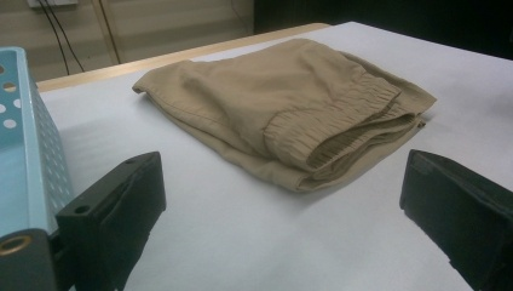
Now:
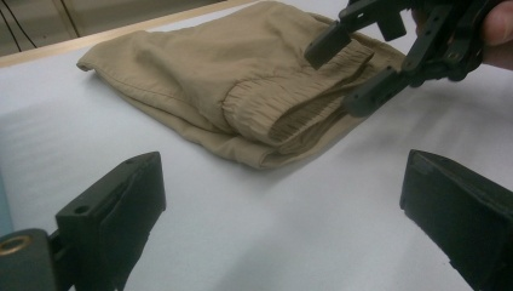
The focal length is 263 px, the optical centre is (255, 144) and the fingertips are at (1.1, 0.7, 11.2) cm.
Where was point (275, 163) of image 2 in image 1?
[309, 187]
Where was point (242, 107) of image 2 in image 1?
[283, 135]
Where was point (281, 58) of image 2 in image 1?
[314, 92]
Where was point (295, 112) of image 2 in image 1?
[328, 142]
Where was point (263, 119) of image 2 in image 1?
[302, 147]
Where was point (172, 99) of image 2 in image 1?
[216, 123]
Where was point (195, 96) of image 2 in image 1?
[239, 122]
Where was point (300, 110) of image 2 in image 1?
[332, 141]
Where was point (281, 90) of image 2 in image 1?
[317, 122]
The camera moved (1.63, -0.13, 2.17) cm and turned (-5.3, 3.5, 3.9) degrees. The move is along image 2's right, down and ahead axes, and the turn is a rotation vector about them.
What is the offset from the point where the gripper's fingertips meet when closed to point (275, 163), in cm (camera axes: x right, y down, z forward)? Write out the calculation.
Same point in image 1: (309, 187)
Lens distortion: small
Corrected for the turn = (309, 187) rotated by (5.3, -3.5, -3.9) degrees = (294, 159)
Parallax in x = 294 - 275 = 19 px
Pixels from centre = 294 - 255 = 39 px
Depth = (focal length * move right - pixels from centre * move ahead) / parallax = (263 * 1.63 - 39 * 2.17) / 19 = (428.69 - 84.63) / 19 = 344.06 / 19 = 18.1 cm
Right of the camera = (x - centre x) * depth / focal length = (275 - 255) * 18.1 / 263 = 1.4 cm
Down from the camera = (y - centre y) * depth / focal length = (163 - 144) * 18.1 / 263 = 1.3 cm
From the fingertips = (right, down, depth) - fingertips = (1.4, 1.3, 18.1) - (1.1, 0.7, 11.2) = (0.3, 0.6, 6.9) cm
Between the fingers? no
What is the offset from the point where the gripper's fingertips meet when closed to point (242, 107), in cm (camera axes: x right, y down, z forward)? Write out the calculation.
Same point in image 1: (283, 135)
Lens distortion: small
Corrected for the turn = (283, 135) rotated by (5.3, -3.5, -3.9) degrees = (265, 109)
Parallax in x = 265 - 242 = 23 px
Pixels from centre = 265 - 255 = 10 px
Depth = (focal length * move right - pixels from centre * move ahead) / parallax = (263 * 1.63 - 10 * 2.17) / 23 = (428.69 - 21.7) / 23 = 406.99 / 23 = 17.7 cm
Right of the camera = (x - centre x) * depth / focal length = (242 - 255) * 17.7 / 263 = -0.9 cm
Down from the camera = (y - centre y) * depth / focal length = (107 - 144) * 17.7 / 263 = -2.5 cm
From the fingertips = (right, down, depth) - fingertips = (-0.9, -2.5, 17.7) - (1.1, 0.7, 11.2) = (-2.0, -3.2, 6.5) cm
Between the fingers? no
